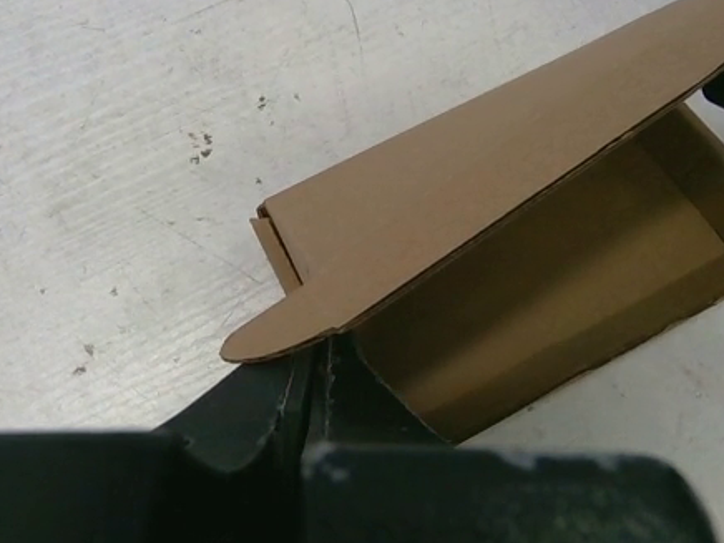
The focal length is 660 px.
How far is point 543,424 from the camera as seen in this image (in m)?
0.20

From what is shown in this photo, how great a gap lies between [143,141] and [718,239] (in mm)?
188

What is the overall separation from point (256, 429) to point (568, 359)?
5.75 inches

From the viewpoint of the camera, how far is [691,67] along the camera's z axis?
110mm

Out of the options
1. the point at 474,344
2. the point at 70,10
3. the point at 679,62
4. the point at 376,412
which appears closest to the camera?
the point at 376,412

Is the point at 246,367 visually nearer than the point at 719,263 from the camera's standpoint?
Yes

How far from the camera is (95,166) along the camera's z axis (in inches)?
8.48

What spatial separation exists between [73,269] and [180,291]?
36mm

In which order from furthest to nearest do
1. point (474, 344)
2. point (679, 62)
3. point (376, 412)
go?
1. point (474, 344)
2. point (679, 62)
3. point (376, 412)

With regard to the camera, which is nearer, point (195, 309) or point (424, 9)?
point (195, 309)

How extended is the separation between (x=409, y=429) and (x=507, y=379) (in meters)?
0.13

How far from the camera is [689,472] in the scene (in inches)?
8.01

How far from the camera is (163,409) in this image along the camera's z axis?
0.659 ft

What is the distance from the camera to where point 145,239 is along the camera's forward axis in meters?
0.21

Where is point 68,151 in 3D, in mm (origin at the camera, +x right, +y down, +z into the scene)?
(-99, -41, 216)

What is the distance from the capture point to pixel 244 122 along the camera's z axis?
0.22m

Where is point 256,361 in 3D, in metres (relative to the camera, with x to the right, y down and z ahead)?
(-0.017, 0.014, 0.105)

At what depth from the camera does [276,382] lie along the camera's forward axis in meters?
0.10

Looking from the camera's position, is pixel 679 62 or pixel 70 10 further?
pixel 70 10

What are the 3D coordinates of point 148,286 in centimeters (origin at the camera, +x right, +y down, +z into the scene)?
(-6.9, 0.5, 20.8)

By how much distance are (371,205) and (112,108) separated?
104mm

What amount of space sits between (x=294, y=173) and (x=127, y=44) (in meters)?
0.08

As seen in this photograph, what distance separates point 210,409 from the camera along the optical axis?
0.281ft
